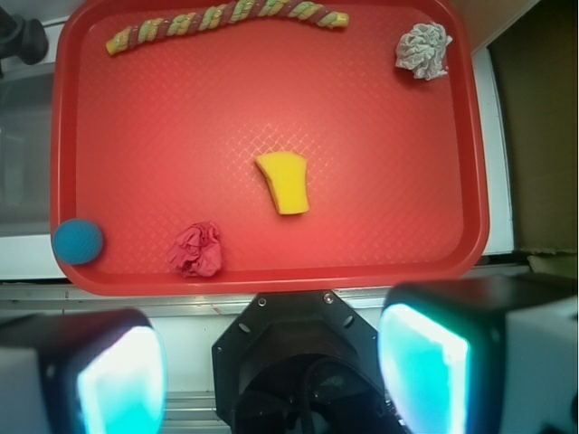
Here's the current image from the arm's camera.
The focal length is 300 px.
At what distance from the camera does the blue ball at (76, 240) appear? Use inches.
Approx. 9.9 in.
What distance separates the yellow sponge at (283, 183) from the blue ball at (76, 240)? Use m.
Approx. 0.189 m.
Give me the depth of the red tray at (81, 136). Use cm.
Approx. 28.4 cm.
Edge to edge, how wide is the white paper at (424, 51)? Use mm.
Approx. 45 mm.
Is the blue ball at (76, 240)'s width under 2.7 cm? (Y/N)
N.
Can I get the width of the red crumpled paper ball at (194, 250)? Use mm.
Approx. 46 mm.
